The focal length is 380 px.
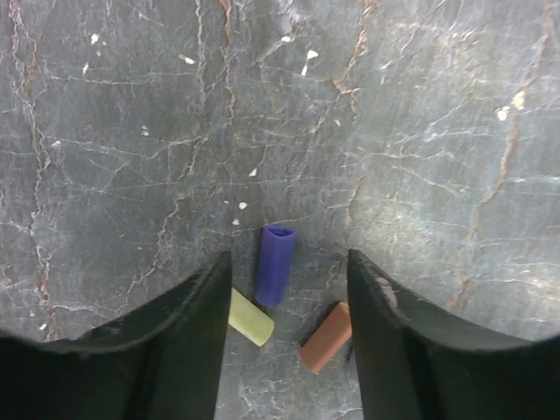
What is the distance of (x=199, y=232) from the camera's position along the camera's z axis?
15.1 centimetres

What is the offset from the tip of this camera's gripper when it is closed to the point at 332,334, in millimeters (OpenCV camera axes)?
(18, 33, 6)

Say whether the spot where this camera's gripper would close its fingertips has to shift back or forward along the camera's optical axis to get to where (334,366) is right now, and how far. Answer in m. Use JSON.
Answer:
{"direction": "forward", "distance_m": 0.020}

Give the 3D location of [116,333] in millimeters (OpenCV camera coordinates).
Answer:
(-32, 24, 74)

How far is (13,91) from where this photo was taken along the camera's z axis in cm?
13.7

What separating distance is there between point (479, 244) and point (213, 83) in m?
0.122

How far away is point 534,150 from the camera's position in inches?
5.55

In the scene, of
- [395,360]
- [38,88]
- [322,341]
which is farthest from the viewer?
[322,341]

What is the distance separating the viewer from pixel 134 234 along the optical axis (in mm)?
152

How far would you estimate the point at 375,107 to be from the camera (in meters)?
0.137

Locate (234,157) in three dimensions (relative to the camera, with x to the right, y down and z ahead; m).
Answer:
(-0.017, -0.020, 0.143)

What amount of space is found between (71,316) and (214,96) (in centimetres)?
11.1

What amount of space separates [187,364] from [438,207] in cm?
11.1

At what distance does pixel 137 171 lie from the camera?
0.145 metres

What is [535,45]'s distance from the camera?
0.131m

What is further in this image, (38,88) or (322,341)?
(322,341)

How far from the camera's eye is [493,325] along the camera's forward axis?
16.3 cm

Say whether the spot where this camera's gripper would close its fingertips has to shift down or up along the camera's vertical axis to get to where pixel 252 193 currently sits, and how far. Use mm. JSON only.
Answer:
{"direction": "up", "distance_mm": 25}

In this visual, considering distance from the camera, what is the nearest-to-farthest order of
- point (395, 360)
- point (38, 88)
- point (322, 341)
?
point (395, 360)
point (38, 88)
point (322, 341)

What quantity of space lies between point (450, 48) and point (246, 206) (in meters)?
0.094

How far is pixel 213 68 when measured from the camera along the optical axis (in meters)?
0.134

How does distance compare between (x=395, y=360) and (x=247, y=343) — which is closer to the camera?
(x=395, y=360)

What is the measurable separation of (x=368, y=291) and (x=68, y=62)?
0.127 meters

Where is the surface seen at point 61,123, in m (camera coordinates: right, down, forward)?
(-0.079, -0.031, 0.140)

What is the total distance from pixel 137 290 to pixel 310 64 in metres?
0.113

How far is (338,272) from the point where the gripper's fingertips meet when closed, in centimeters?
2.3
